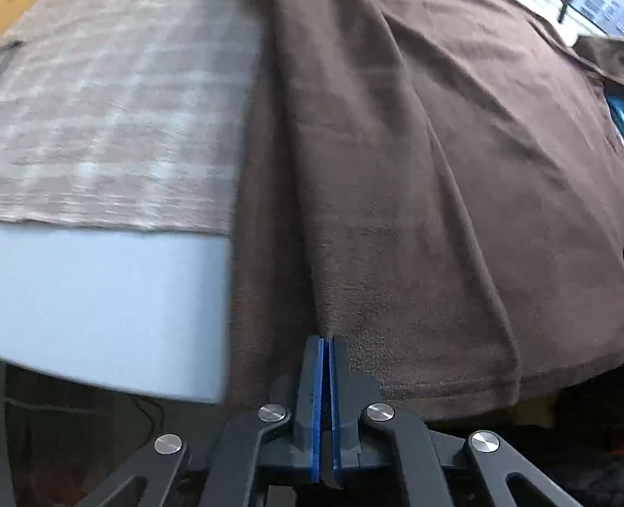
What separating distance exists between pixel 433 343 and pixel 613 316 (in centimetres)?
14.4

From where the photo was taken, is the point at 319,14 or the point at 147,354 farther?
the point at 319,14

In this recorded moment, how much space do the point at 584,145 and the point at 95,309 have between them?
1.173 ft

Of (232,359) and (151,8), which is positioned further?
(151,8)

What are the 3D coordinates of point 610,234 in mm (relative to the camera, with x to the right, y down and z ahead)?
(213, -14, 170)

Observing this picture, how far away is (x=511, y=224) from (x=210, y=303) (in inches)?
6.26

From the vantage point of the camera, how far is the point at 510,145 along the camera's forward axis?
0.181 m

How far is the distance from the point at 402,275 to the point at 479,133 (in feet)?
0.381

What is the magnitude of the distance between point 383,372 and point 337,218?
0.210 feet

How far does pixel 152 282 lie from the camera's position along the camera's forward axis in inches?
5.45

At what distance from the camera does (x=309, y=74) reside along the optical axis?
0.541ft

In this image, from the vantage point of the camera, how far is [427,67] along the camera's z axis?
198 mm

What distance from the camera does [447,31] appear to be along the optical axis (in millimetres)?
225

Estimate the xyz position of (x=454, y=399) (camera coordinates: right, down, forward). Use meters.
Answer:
(0.058, 0.061, 0.120)

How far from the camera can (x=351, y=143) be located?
153mm

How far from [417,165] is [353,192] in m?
0.038

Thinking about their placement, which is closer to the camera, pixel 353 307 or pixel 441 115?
pixel 353 307

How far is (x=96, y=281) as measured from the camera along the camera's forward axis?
134 mm

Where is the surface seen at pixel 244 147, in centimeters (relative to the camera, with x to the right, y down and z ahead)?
(-3.6, -5.5, 16.7)

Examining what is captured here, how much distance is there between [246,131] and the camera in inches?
6.56

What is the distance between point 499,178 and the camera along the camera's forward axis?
0.170 m
